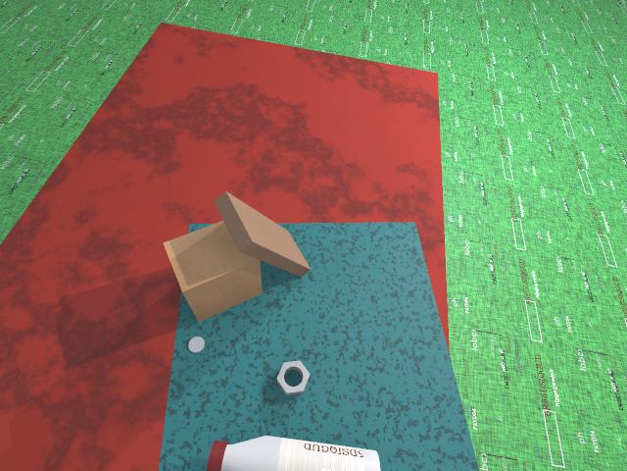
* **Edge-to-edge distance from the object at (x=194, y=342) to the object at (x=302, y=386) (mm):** 93
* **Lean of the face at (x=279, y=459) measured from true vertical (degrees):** 75
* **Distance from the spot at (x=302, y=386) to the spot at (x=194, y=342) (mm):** 135
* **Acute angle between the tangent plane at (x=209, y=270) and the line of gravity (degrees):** 90
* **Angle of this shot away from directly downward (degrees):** 32
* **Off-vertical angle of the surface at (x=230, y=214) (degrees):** 60
